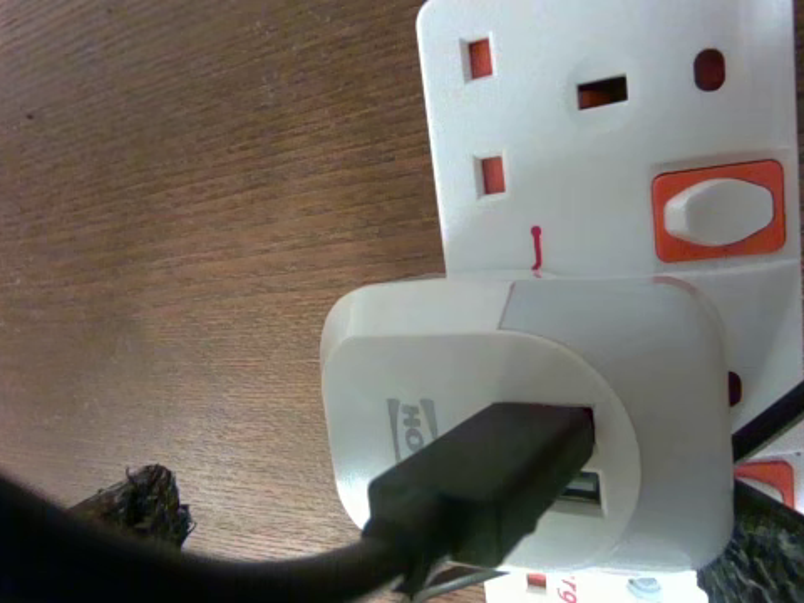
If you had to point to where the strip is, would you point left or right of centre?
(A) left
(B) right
B
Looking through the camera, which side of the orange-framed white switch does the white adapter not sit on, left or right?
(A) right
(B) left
A
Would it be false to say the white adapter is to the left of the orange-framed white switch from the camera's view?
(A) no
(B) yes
A
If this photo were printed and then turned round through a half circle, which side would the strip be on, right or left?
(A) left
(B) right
A
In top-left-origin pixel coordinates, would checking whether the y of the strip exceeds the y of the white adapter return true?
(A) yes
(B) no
B
